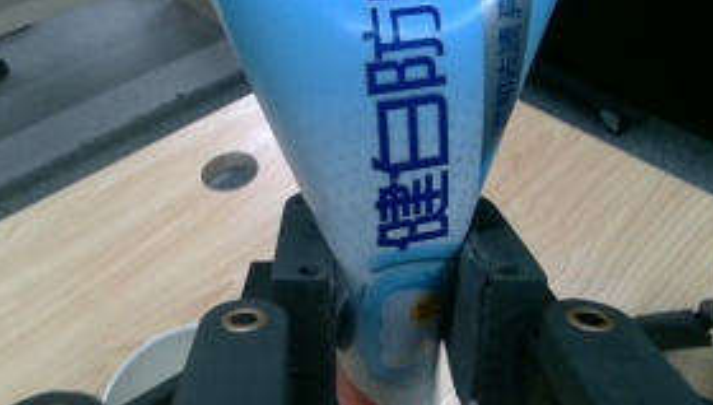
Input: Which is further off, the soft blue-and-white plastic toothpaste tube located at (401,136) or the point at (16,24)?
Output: The point at (16,24).
